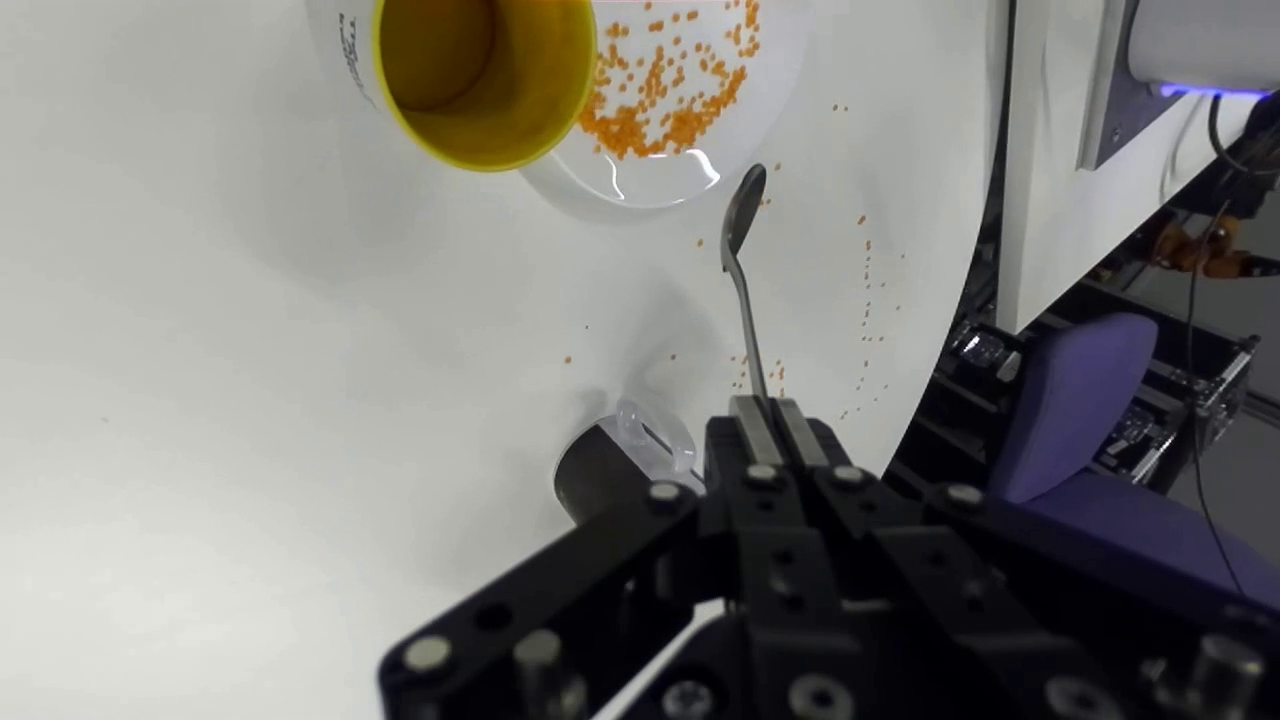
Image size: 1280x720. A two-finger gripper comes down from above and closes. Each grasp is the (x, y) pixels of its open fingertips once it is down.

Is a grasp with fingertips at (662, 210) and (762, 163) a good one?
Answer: No

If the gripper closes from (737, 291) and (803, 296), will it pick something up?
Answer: No

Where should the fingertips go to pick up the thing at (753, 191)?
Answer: [[682, 224], [746, 246]]

